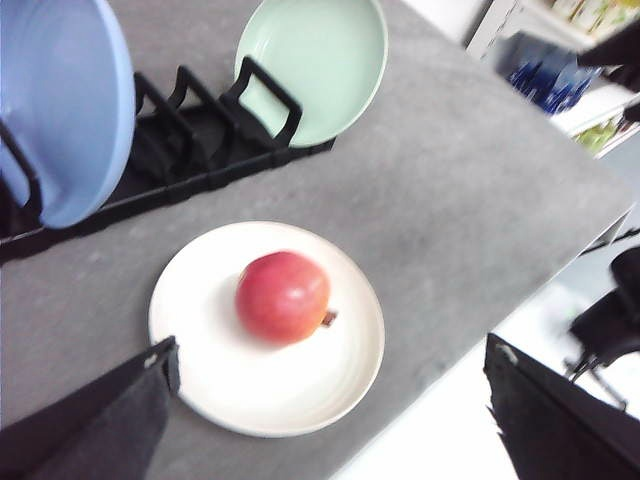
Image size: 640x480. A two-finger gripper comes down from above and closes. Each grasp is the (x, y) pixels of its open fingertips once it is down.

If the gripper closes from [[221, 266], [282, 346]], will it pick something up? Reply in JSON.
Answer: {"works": false, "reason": "slips"}

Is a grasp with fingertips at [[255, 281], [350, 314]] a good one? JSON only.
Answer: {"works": false, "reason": "finger_hits_object"}

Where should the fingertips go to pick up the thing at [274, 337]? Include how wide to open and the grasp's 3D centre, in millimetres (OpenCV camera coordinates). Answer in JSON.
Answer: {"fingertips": [[234, 277], [328, 319]], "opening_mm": 90, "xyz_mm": [-45, 52, 396]}

